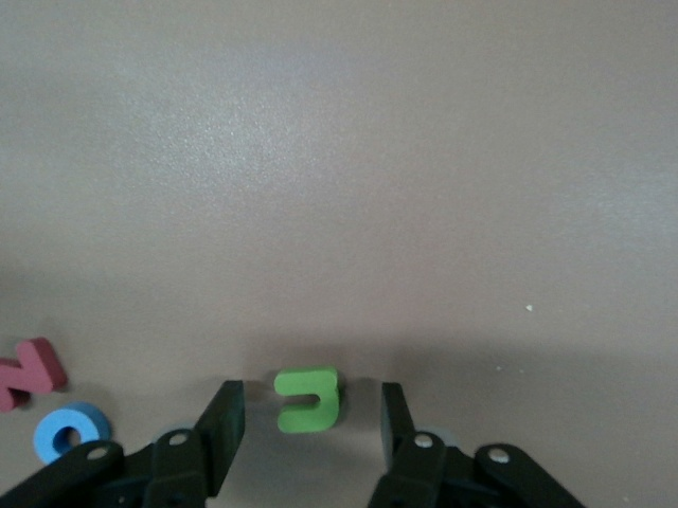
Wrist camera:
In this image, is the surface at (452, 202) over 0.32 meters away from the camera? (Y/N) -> N
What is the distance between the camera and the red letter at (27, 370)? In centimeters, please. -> 15.7 centimeters
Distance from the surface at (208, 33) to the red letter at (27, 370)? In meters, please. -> 0.150 meters
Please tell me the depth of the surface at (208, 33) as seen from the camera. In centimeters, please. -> 16.3 centimeters
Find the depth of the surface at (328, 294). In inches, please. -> 6.4 inches
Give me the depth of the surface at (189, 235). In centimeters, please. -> 16.3 centimeters
